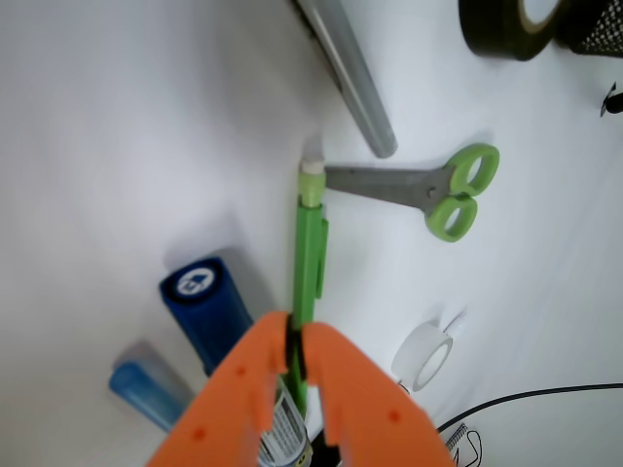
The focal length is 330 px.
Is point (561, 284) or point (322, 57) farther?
point (561, 284)

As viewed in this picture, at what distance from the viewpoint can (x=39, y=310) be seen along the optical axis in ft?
0.223

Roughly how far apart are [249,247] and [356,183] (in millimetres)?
44

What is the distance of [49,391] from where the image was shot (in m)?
0.077

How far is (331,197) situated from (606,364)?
66.9 centimetres

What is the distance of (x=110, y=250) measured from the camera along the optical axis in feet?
0.238

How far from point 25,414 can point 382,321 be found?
0.497ft

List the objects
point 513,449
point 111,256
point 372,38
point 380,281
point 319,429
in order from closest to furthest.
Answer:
point 111,256 < point 372,38 < point 380,281 < point 319,429 < point 513,449

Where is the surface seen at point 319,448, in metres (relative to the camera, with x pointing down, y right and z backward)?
(0.121, -0.002, -0.192)

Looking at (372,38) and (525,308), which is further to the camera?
(525,308)

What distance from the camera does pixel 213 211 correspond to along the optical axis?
8.6cm

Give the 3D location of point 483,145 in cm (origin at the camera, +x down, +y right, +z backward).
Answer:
(-4.6, 7.9, -16.3)

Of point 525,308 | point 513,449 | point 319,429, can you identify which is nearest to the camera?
point 319,429

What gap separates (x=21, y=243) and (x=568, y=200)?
0.448 meters

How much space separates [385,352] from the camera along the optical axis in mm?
211

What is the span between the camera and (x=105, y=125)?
0.063 meters

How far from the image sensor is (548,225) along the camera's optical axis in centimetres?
35.3

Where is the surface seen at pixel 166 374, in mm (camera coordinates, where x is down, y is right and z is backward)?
(40, -46, -98)

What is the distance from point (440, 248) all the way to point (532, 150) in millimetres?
104

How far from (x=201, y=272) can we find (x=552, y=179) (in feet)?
1.027

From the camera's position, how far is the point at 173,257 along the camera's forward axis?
8.4 cm

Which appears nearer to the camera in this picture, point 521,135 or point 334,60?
point 334,60

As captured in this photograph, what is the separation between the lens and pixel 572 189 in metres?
0.351
